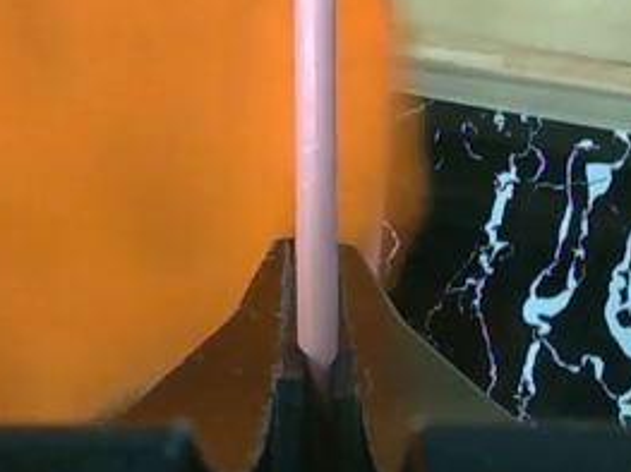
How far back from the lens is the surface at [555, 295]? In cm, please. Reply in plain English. The z-distance from the camera to the surface at [555, 295] is 47.8 cm.
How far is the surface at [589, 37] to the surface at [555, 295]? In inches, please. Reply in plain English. The surface at [589, 37] and the surface at [555, 295] sit about 5.7 in from each other.
